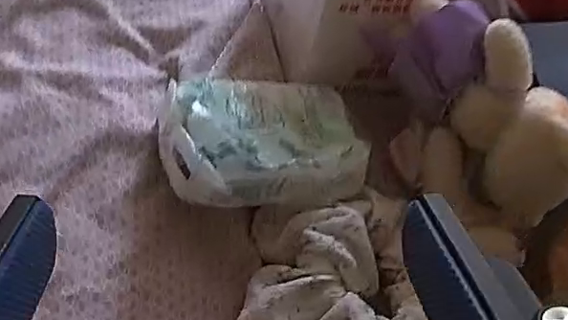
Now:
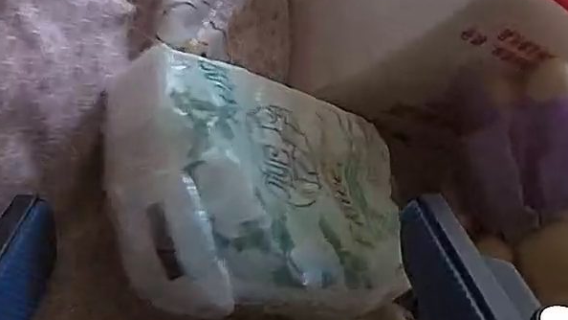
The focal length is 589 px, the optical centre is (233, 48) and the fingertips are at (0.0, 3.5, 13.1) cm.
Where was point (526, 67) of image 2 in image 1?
[405, 9]
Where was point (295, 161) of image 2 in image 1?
[263, 116]
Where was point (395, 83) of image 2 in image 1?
[340, 57]
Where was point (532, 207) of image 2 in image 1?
[442, 93]
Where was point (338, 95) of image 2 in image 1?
[308, 78]
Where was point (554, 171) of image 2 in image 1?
[443, 63]
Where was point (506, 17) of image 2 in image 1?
out of view
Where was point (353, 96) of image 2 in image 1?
[320, 75]
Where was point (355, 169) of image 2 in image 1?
[314, 113]
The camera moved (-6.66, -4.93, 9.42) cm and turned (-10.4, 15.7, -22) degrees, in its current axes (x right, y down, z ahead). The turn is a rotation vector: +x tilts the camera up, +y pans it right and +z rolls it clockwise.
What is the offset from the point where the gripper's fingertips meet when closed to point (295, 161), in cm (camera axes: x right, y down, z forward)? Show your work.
In image 1: (263, 116)
Lens distortion: small
Corrected for the turn = (263, 116) rotated by (10.4, -15.7, 22) degrees = (95, -14)
Disparity in x = 95 - 295 = -200 px
Pixels from centre = 95 - 233 = -138 px
Depth = (focal length * move right - pixels from centre * move ahead) / disparity = (589 * (-6.66) - (-138) * 9.42) / (-200) = (-3922.74 - (-1299.96)) / (-200) = -2622.78 / (-200) = 13.1 cm
Right of the camera = (x - centre x) * depth / focal length = (295 - 233) * 13.1 / 589 = 1.4 cm
Down from the camera = (y - centre y) * depth / focal length = (161 - 48) * 13.1 / 589 = 2.5 cm
Offset = (right, down, depth) - fingertips = (1.4, 2.5, 13.1) - (0.0, 3.5, 13.1) = (1.4, -1.0, 0.0) cm
Between the fingers? yes
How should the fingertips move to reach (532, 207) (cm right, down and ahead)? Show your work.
In image 1: (442, 93)
Lens distortion: too large to triangulate
Depth ~ 14.3 cm
Right of the camera ~ 8.2 cm
Down from the camera ~ 4.4 cm
Offset = (right, down, depth) - fingertips = (8.2, 4.4, 14.3) - (0.0, 3.5, 13.1) = (8.2, 0.9, 1.2) cm
Between the fingers? no
